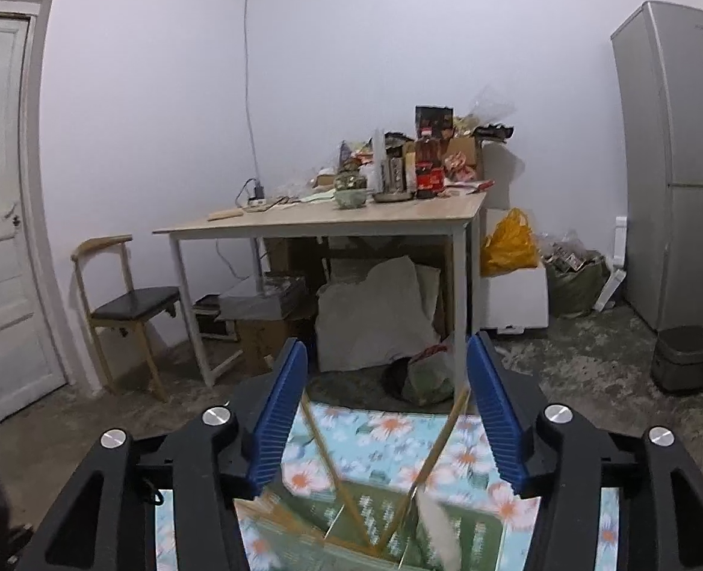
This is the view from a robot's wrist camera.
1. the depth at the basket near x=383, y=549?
about 0.23 metres
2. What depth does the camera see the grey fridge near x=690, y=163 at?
about 1.05 metres
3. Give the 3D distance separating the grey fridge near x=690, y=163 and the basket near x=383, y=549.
about 1.82 metres
